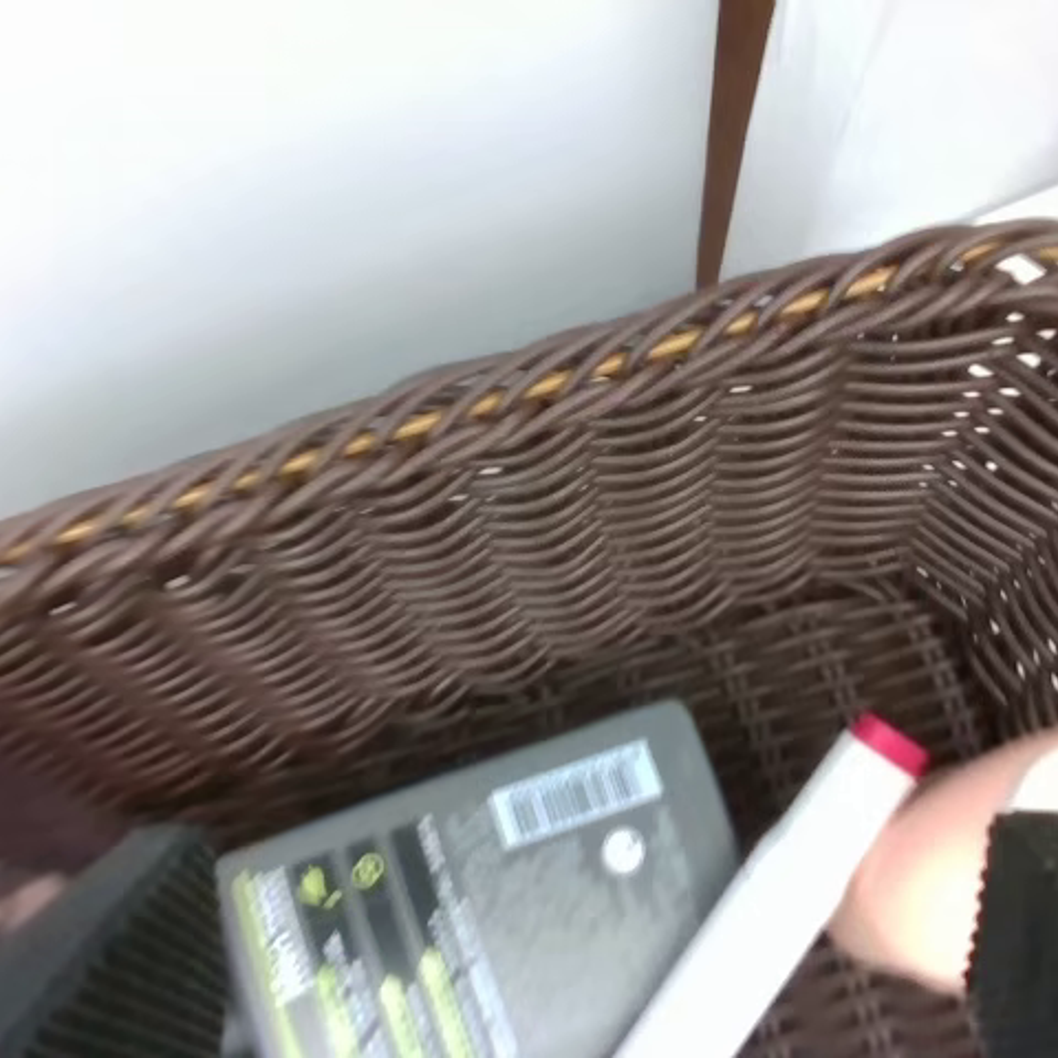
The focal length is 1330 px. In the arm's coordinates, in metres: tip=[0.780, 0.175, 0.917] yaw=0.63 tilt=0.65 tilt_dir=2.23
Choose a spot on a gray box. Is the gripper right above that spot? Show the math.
Gray box: at (483, 904)
Going straight down, the gripper lands at: (590, 869)
Offset right in the picture ≈ -0.021 m
Offset up in the picture ≈ -0.006 m
Picture right, in the arm's axes = (cos(yaw), sin(yaw)) = (cos(0.63), sin(0.63)) = (0.808, 0.589)
Picture up, in the arm's axes = (-sin(yaw), cos(yaw)) = (-0.589, 0.808)
Move = offset right · picture right + offset up · picture up = -0.021 · (0.808, 0.589) + (-0.006) · (-0.589, 0.808) = (-0.013, -0.017) m
Goal = tip + move = (0.780, 0.175) + (-0.013, -0.017) = (0.767, 0.158) m
Length of the move = √((-0.013)² + (-0.017)²) = 0.021 m
Lined up (within 0.02 m)? 0.021 ≥ 0.02, so no
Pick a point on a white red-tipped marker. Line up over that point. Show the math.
White red-tipped marker: at (779, 893)
Going straight down, the gripper lands at: (590, 869)
Offset right in the picture ≈ 0.033 m
Offset up in the picture ≈ -0.004 m
Picture right, in the arm's axes = (cos(yaw), sin(yaw)) = (cos(0.63), sin(0.63)) = (0.808, 0.589)
Picture up, in the arm's axes = (-sin(yaw), cos(yaw)) = (-0.589, 0.808)
Move = offset right · picture right + offset up · picture up = 0.033 · (0.808, 0.589) + (-0.004) · (-0.589, 0.808) = (0.029, 0.016) m
Goal = tip + move = (0.780, 0.175) + (0.029, 0.016) = (0.809, 0.191) m
Length of the move = √(0.029² + 0.016²) = 0.033 m
Lined up before moving (within 0.02 m)? 0.033 ≥ 0.02, so no
